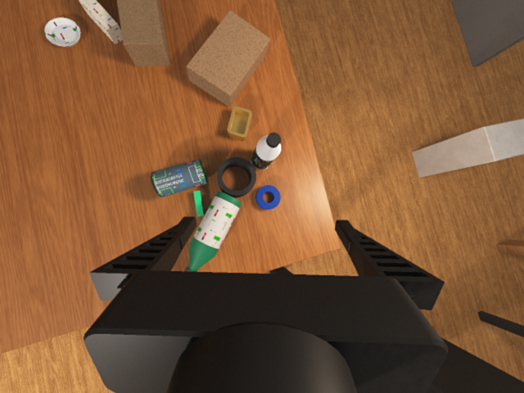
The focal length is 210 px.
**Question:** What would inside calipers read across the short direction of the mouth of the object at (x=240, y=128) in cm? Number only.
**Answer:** 4.0

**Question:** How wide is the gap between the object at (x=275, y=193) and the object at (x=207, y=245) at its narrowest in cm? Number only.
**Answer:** 4.5

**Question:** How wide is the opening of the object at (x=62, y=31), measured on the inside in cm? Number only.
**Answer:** 7.6

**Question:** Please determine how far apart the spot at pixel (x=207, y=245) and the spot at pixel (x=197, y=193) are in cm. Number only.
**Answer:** 14.0

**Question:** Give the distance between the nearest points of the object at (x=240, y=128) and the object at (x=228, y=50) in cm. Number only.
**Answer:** 1.8

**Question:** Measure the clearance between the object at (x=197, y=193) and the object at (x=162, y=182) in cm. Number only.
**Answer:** 1.0

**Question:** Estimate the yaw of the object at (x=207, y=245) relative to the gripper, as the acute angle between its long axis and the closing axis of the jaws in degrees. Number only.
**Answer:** 65

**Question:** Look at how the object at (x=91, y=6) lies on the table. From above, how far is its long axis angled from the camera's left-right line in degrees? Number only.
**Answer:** 47

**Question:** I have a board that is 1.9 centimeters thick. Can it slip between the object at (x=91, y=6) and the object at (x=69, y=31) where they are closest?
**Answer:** yes

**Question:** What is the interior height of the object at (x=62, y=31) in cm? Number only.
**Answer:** 1.0

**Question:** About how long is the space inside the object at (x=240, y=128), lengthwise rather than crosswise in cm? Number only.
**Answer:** 6.7

